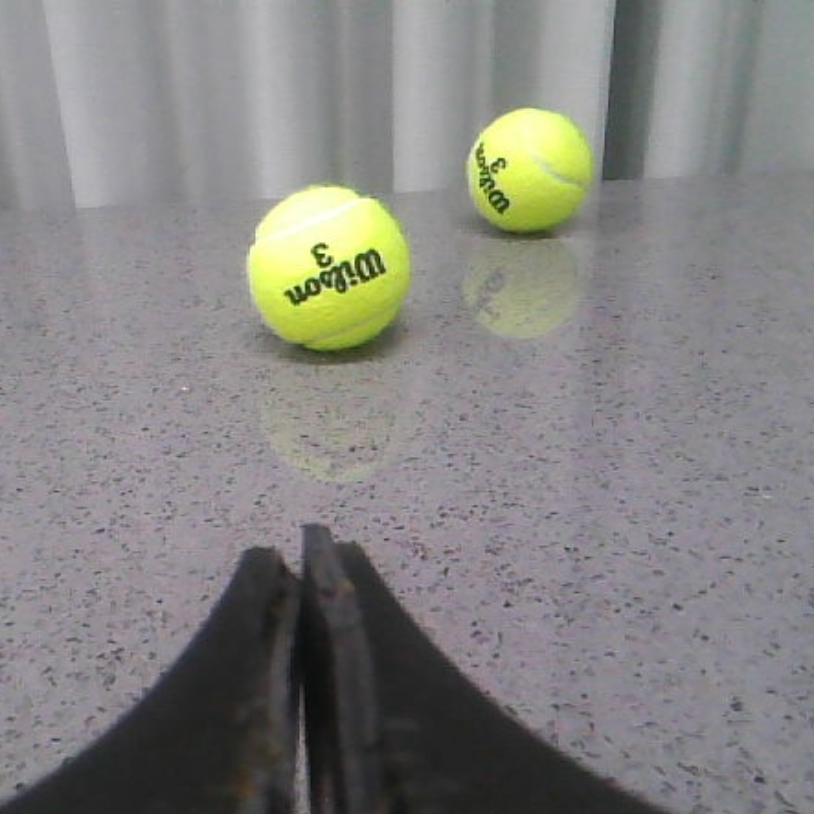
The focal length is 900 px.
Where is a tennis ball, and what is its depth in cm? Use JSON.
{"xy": [331, 267], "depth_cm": 33.3}
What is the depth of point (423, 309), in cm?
41.4
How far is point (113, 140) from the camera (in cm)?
59.3
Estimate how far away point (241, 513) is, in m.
0.269
